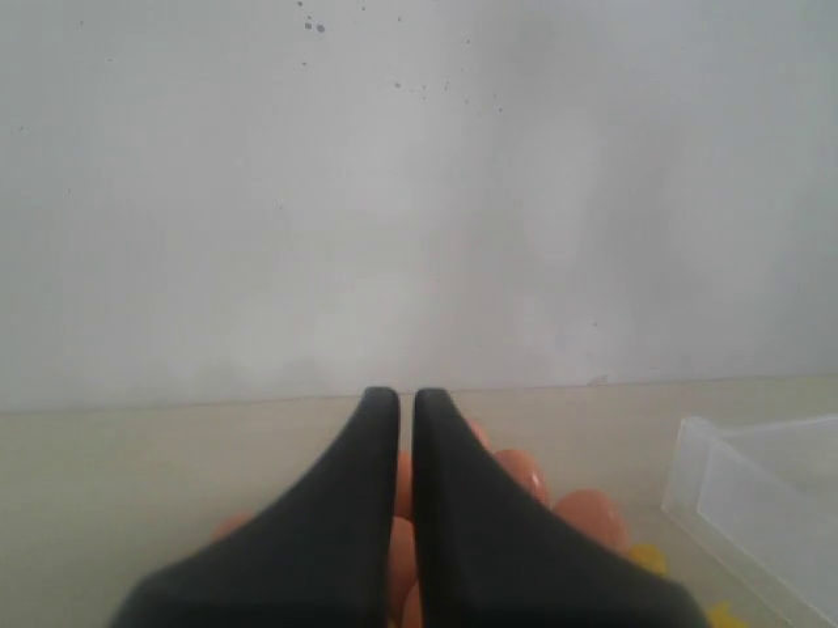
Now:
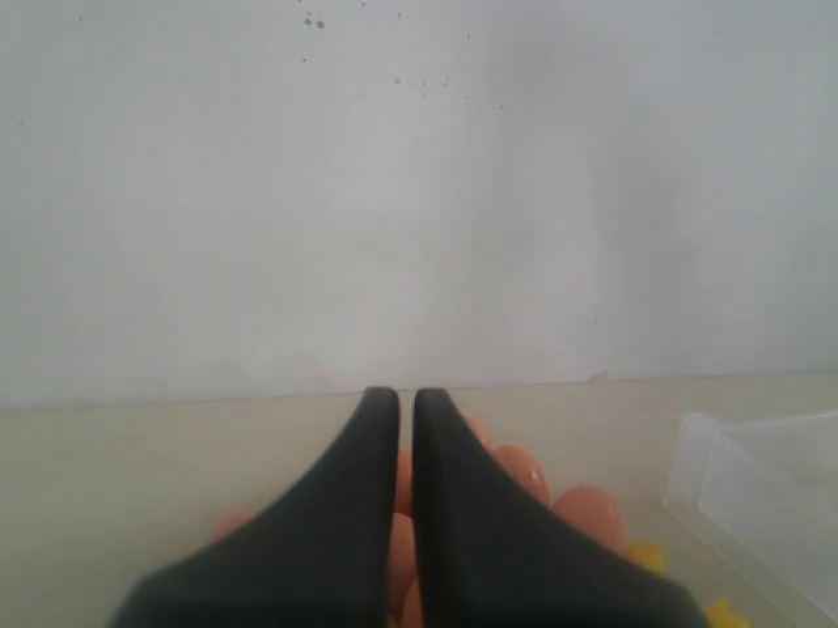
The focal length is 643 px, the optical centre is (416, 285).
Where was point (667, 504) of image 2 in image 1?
[665, 508]
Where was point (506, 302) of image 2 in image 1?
[505, 305]
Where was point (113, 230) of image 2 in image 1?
[113, 233]
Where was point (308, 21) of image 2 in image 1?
[308, 25]
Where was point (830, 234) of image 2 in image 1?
[831, 238]
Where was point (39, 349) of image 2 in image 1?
[40, 351]
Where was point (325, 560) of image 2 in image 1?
on the gripper
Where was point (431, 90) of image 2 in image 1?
[431, 94]
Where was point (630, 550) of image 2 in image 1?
[627, 555]
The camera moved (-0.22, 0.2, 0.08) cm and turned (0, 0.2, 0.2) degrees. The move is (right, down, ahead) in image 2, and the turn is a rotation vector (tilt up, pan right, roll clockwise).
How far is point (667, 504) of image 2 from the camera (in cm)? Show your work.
Match in image 1: (665, 508)
Lens distortion: small
With the camera's turn undone = (665, 508) rotated by (0, -0.2, -0.2) degrees = (663, 507)
Parallax in x = 663 - 667 = -4 px, too small to triangulate
Depth ~ 46.4 cm
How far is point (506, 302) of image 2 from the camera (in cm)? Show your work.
Match in image 1: (505, 305)
Lens distortion: small
With the camera's turn undone = (505, 305) rotated by (0, -0.2, -0.2) degrees = (503, 305)
Parallax in x = 503 - 506 = -3 px, too small to triangulate
Depth ~ 60.7 cm
